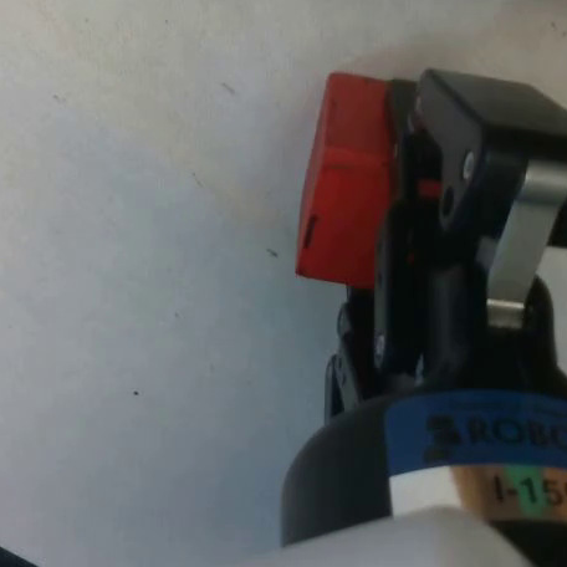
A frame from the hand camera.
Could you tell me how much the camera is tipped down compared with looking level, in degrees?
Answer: About 49°
